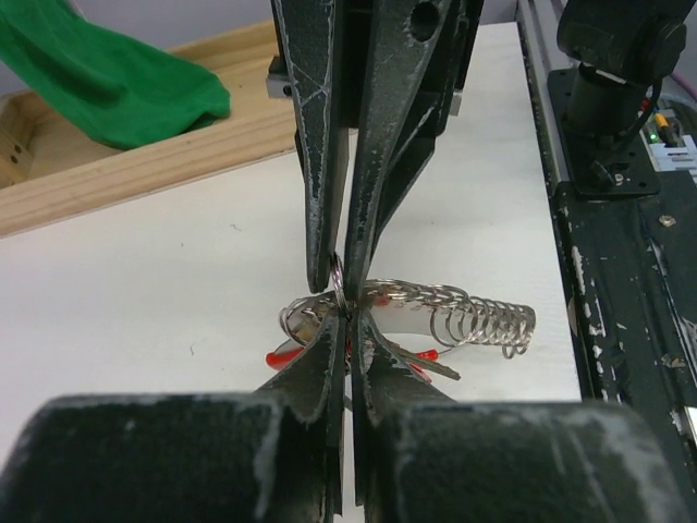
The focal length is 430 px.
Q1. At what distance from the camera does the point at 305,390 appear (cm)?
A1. 7.8 centimetres

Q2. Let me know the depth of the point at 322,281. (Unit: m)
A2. 0.140 metres

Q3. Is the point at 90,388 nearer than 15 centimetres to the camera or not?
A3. no

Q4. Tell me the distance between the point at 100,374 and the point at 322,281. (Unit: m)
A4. 0.319 metres

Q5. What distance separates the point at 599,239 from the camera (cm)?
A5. 35.8 centimetres

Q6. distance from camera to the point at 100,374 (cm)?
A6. 36.3 centimetres

